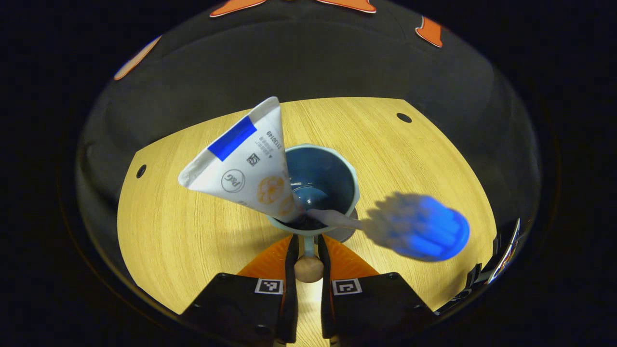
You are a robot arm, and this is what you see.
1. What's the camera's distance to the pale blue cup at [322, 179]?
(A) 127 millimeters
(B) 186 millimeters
(B) 186 millimeters
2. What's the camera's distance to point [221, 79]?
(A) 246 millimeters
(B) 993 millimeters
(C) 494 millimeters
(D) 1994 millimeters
(A) 246 millimeters
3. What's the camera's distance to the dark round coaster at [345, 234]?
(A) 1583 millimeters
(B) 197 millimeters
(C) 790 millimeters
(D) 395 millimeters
(B) 197 millimeters
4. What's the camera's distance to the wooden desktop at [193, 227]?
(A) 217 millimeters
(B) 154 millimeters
(A) 217 millimeters
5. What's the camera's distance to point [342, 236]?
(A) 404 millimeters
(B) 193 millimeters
(B) 193 millimeters
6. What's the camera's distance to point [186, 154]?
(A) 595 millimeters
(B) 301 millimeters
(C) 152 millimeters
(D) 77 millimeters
(B) 301 millimeters
